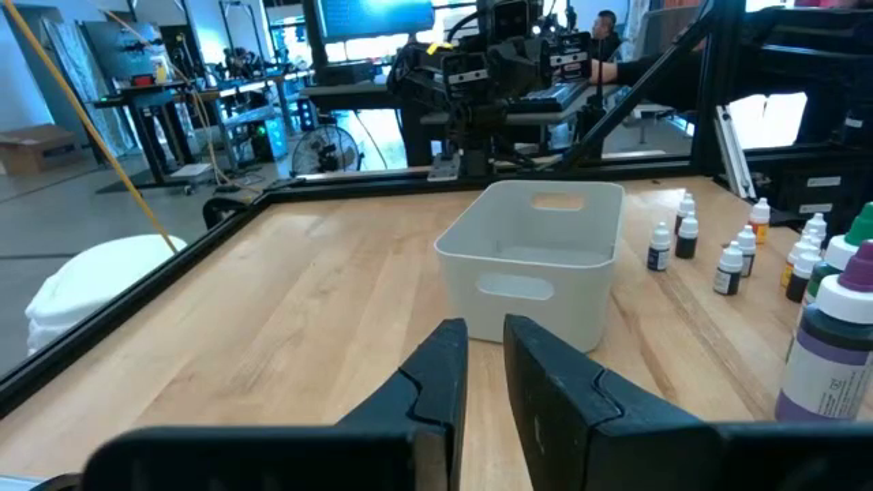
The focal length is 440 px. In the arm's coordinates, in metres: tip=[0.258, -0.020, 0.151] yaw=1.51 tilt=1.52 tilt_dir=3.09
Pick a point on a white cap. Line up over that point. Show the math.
White cap: at (689, 222)
Going straight down, the gripper lands: below the picture
Offset right in the picture ≈ 0.241 m
Offset up in the picture ≈ 0.344 m
Picture right, in the arm's axes = (cos(yaw), sin(yaw)) = (cos(1.51), sin(1.51)) = (0.061, 0.998)
Picture up, in the arm's axes = (-sin(yaw), cos(yaw)) = (-0.998, 0.061)
Move = offset right × picture right + offset up × picture up = 0.241 × (0.061, 0.998) + 0.344 × (-0.998, 0.061) = (-0.329, 0.262) m
Goal = tip + move = (0.258, -0.020) + (-0.329, 0.262) = (-0.071, 0.242) m
Distance to move = √((-0.329)² + 0.262²) = 0.421 m
Lined up to begin with (within 0.02 m)? 0.421 ≥ 0.02, so no
